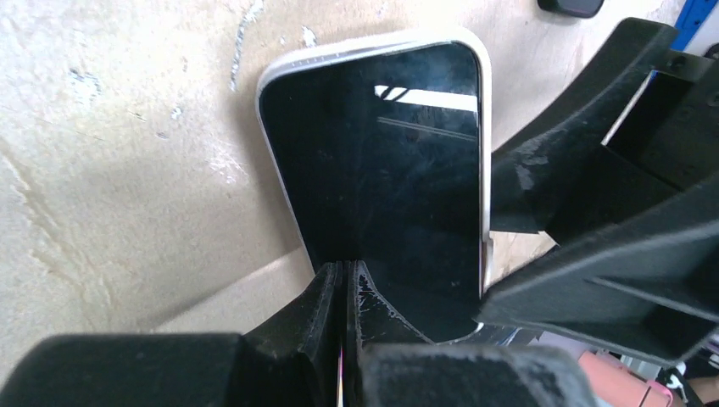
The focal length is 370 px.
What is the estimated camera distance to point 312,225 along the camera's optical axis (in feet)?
0.45

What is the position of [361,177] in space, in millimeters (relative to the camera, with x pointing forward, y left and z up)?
(130, 1, 10)

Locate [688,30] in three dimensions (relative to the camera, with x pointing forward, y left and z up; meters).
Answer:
(0.399, -0.357, 0.194)

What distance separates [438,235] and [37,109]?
127 millimetres

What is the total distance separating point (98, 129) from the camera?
3.93 inches

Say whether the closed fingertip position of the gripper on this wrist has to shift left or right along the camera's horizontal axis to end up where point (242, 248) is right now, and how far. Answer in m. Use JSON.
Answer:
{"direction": "left", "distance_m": 0.040}

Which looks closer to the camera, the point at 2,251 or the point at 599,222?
the point at 2,251

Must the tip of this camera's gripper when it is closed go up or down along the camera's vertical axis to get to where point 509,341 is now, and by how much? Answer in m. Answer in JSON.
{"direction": "down", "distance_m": 0.114}

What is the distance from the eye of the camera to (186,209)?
12.3 cm

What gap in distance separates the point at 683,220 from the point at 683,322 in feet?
0.14

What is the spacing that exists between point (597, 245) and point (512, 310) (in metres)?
0.04

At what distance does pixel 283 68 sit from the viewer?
11.3 centimetres

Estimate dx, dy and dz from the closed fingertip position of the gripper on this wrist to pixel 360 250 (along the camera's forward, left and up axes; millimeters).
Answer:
(-4, -6, 8)

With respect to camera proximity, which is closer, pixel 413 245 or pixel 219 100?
pixel 219 100

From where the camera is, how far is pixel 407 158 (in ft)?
0.42

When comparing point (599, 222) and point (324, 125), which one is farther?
point (599, 222)

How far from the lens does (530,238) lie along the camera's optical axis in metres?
0.34

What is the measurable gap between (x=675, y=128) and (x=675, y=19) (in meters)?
0.38

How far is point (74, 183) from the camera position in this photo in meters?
0.10

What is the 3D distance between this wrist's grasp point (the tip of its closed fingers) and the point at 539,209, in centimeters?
9.4

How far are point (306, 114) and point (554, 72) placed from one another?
219 mm

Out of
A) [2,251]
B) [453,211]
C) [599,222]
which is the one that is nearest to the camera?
[2,251]

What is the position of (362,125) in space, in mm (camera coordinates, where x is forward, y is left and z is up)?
(120, 1, 27)

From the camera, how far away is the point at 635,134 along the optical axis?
0.15m

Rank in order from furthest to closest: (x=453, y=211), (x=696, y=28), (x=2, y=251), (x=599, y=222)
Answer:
(x=696, y=28) → (x=599, y=222) → (x=453, y=211) → (x=2, y=251)

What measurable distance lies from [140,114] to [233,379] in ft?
0.31

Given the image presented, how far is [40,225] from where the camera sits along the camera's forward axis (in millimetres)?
99
